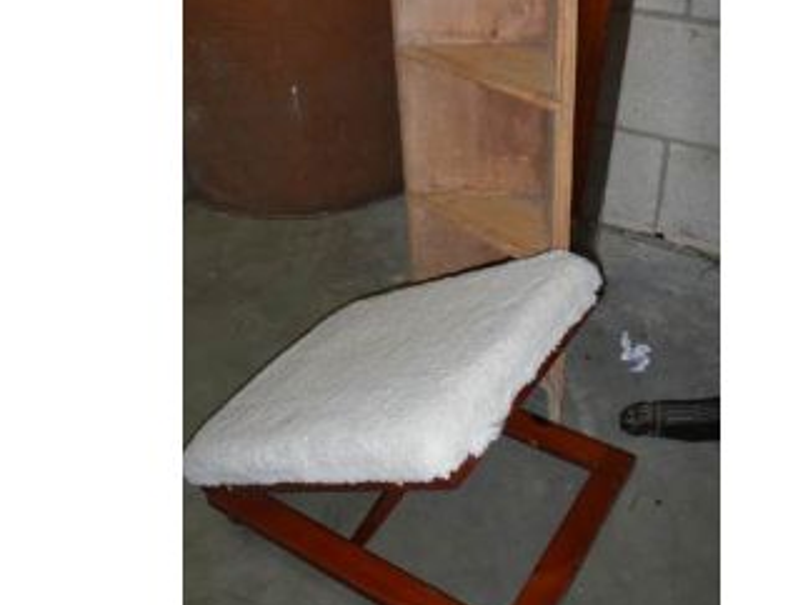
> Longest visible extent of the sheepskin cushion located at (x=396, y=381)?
about 0.51 m
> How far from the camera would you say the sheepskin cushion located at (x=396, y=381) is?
about 1.17 m
